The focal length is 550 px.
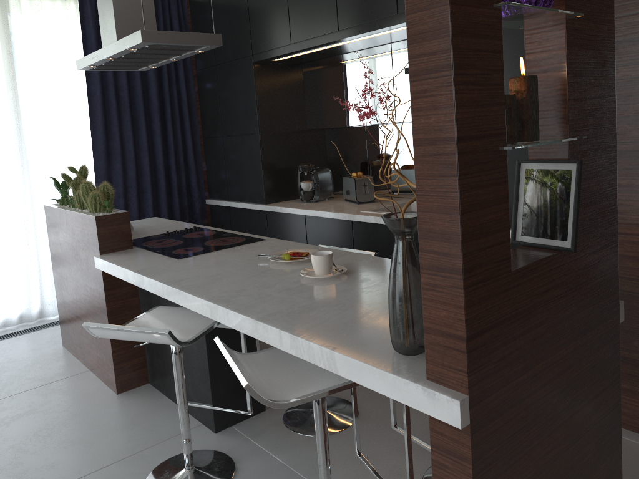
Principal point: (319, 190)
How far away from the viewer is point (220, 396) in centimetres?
248

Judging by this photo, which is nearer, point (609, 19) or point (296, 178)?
point (609, 19)

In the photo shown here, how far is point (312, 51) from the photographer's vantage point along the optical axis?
388 centimetres

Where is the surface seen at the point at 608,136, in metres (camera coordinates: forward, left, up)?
(1.49, -0.78, 0.15)

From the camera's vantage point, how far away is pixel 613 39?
1.49 m

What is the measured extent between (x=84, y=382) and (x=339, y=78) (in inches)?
105

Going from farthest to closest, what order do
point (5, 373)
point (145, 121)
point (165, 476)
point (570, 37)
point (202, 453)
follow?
1. point (145, 121)
2. point (5, 373)
3. point (202, 453)
4. point (165, 476)
5. point (570, 37)

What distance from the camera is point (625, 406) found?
2254mm

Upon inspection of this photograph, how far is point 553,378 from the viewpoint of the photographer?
1.34 metres

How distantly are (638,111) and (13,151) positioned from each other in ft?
13.4

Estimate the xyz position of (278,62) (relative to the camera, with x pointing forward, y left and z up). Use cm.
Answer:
(437, 33, 101)

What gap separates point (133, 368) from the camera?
118 inches

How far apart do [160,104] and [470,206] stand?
13.5 ft

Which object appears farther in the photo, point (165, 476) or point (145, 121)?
point (145, 121)

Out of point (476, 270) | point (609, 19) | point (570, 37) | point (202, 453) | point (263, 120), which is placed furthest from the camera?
point (263, 120)

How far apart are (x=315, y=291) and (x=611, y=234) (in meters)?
0.94

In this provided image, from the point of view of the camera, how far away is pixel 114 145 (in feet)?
15.0

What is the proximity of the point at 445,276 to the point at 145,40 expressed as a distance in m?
2.10

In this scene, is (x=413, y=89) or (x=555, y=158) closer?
(x=413, y=89)

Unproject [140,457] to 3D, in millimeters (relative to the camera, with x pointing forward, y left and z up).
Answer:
(2332, 759, -1131)

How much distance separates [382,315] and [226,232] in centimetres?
174

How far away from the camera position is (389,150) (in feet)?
13.7

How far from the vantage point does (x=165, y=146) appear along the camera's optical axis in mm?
4905
